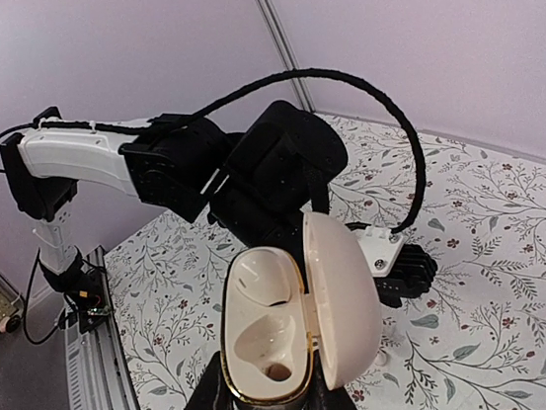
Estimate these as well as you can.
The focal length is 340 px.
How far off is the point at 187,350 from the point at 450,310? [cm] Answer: ~35.8 centimeters.
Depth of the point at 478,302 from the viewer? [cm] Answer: ~33.1 centimeters.
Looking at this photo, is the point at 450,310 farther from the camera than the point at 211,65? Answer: Nope.
